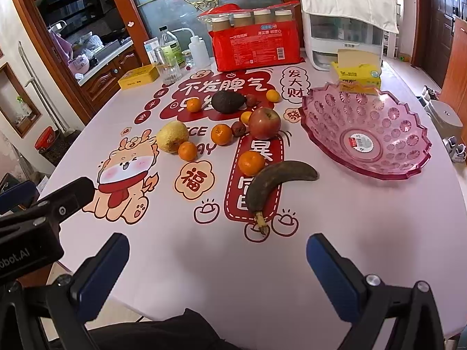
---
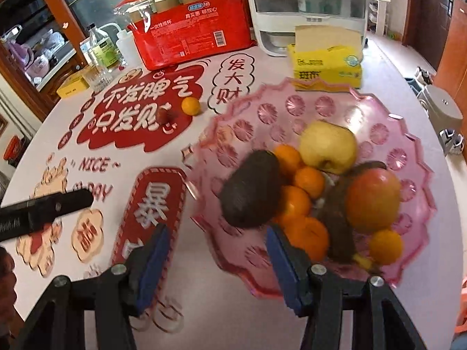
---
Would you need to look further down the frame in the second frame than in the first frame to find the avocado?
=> yes
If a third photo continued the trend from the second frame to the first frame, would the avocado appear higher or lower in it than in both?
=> higher
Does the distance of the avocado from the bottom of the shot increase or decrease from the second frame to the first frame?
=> increase
